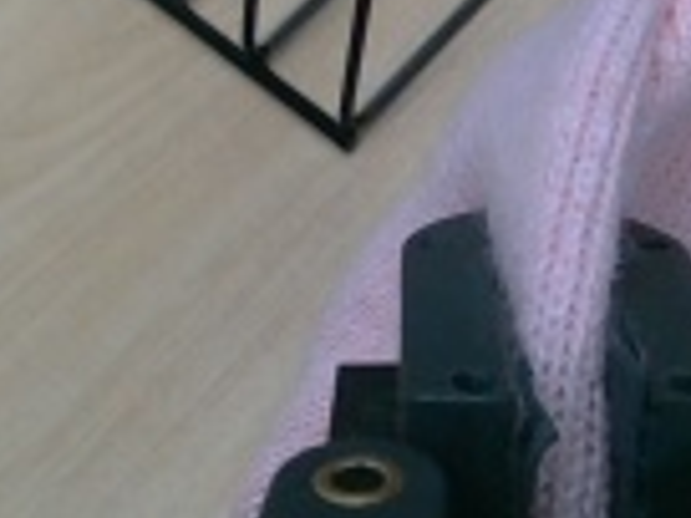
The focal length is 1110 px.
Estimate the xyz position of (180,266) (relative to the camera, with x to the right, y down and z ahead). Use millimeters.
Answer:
(-37, 2, 257)

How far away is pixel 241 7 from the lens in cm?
27.9

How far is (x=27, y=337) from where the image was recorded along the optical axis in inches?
10.18

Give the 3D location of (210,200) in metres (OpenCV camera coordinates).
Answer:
(-0.031, -0.014, 0.262)

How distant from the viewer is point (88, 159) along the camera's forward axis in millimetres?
272

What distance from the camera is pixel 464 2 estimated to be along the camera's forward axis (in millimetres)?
265

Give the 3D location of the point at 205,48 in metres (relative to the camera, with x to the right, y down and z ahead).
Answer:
(-0.034, -0.053, 0.277)

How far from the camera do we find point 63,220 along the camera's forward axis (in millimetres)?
268

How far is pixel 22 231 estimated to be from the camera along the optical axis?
0.269 meters

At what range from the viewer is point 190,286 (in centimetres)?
25.5

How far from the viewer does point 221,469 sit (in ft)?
0.783

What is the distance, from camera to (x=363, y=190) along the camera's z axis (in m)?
0.255
